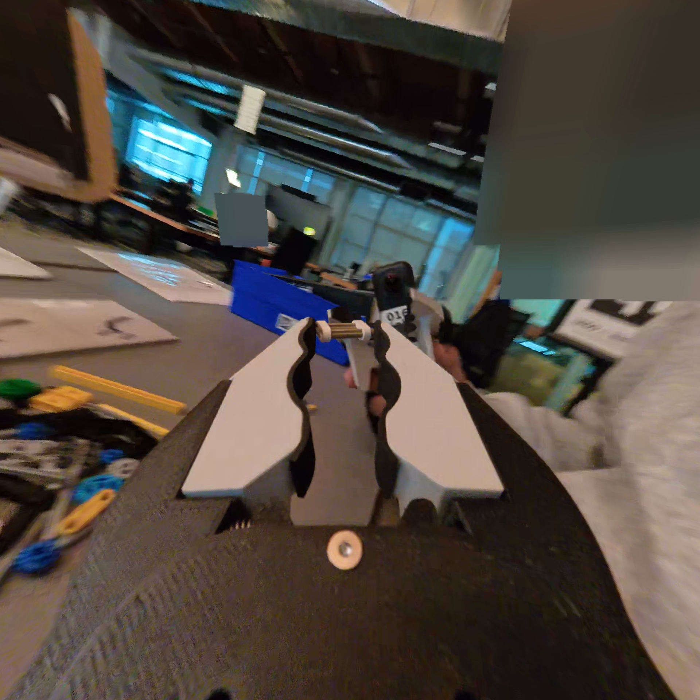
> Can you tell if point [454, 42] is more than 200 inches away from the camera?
No.
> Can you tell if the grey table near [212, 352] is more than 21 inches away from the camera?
No.
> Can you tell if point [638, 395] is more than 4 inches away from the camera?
Yes.
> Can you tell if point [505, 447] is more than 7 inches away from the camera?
No.
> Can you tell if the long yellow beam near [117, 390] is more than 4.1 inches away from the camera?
Yes.
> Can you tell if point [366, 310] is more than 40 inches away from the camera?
No.
